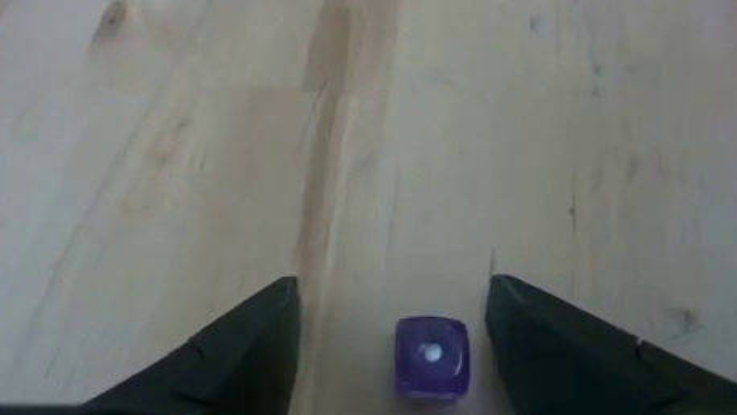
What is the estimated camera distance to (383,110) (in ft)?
0.406

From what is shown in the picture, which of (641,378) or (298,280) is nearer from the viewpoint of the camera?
(641,378)

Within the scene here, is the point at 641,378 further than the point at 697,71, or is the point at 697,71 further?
the point at 697,71

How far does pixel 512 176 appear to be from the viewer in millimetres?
116

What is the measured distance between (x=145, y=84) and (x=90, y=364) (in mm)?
68

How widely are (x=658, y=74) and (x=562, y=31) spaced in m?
0.025

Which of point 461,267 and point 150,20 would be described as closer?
point 461,267

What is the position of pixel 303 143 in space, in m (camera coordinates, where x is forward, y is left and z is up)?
(0.121, 0.015, 0.015)

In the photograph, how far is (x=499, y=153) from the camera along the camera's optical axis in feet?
0.388

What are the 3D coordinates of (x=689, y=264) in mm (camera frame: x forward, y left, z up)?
(107, -65, -12)

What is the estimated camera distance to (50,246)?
0.112 metres

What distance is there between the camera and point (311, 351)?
0.102 meters

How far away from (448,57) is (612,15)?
44 millimetres

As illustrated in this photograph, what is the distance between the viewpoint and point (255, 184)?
0.383 feet

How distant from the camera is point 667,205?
112 mm

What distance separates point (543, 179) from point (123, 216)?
9.3cm

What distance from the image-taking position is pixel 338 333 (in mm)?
103

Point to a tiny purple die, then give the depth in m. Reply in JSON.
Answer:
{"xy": [432, 357], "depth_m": 0.091}
